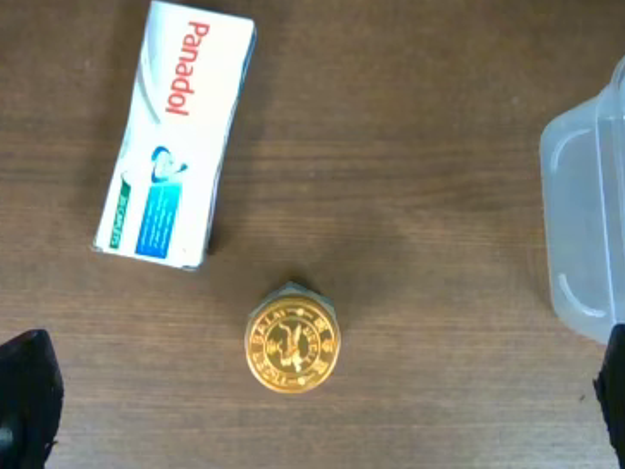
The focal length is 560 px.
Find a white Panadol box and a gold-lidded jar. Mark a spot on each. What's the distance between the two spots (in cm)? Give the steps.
White Panadol box: at (198, 40), depth ~ 26.8 cm
Gold-lidded jar: at (293, 337), depth ~ 22.9 cm
Difference in the image plane ~ 13.8 cm
Depth difference = 26.8 - 22.9 = 3.9 cm
Total distance = sqrt(difference in the image plane**2 + depth difference**2) = sqrt(13.8**2 + 3.9**2) = 14.3 cm
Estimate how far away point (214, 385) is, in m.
0.276
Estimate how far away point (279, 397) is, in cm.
27.8
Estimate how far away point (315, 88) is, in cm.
29.9
